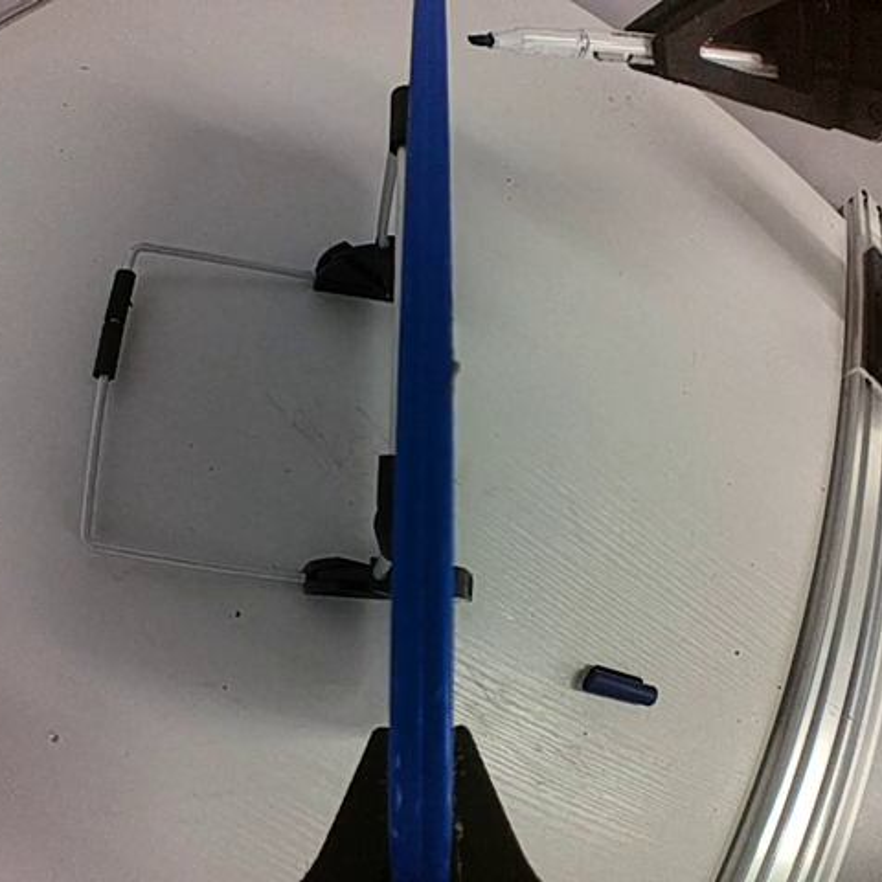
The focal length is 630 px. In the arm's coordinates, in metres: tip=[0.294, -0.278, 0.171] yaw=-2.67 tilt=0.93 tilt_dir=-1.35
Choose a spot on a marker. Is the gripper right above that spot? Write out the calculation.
Marker: pixel (629, 46)
Going straight down, the gripper lands at: (302, 719)
Gap right in the picture ≈ 0.053 m
Gap up in the picture ≈ 0.177 m
Picture right, in the arm's axes = (cos(yaw), sin(yaw)) = (cos(-2.67), sin(-2.67)) = (-0.891, -0.454)
Picture up, in the arm's axes = (-sin(yaw), cos(yaw)) = (0.454, -0.891)
Move = gap right × picture right + gap up × picture up = 0.053 × (-0.891, -0.454) + 0.177 × (0.454, -0.891) = (0.033, -0.182) m
New position = tip + move = (0.294, -0.278) + (0.033, -0.182) = (0.327, -0.460) m
Distance to move = √(0.033² + (-0.182)²) = 0.185 m
Lined up (within 0.02 m)? 0.185 ≥ 0.02, so no
